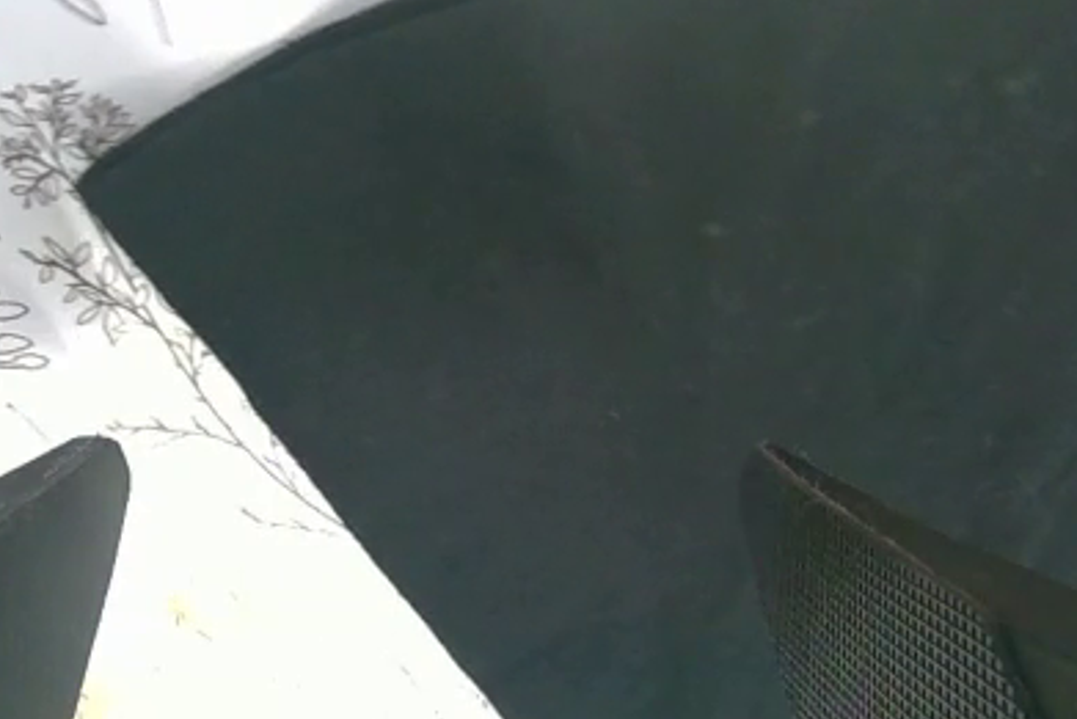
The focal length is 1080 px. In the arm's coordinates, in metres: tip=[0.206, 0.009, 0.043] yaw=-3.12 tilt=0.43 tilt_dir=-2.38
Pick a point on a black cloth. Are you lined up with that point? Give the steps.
Black cloth: at (885, 133)
Going straight down, the gripper lands at: (362, 345)
Gap right in the image ≈ 0.091 m
Gap up in the image ≈ 0.025 m
Image right, in the arm's axes = (cos(yaw), sin(yaw)) = (cos(-3.12), sin(-3.12)) = (-1.000, -0.022)
Image up, in the arm's axes = (-sin(yaw), cos(yaw)) = (0.022, -1.000)
Move = gap right × image right + gap up × image up = 0.091 × (-1.000, -0.022) + 0.025 × (0.022, -1.000) = (-0.090, -0.027) m
New position = tip + move = (0.206, 0.009) + (-0.090, -0.027) = (0.116, -0.018) m
Length of the move = √((-0.090)² + (-0.027)²) = 0.094 m
Lined up (within 0.02 m)? 0.094 ≥ 0.02, so no
